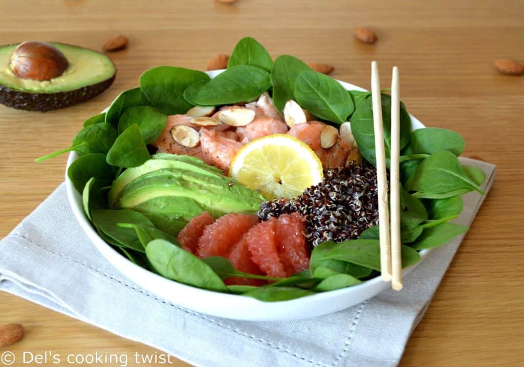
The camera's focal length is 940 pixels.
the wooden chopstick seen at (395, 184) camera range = 582mm
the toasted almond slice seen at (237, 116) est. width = 13mm
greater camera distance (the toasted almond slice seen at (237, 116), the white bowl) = the toasted almond slice
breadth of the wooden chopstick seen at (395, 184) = 6mm
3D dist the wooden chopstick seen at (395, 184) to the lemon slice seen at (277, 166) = 96mm
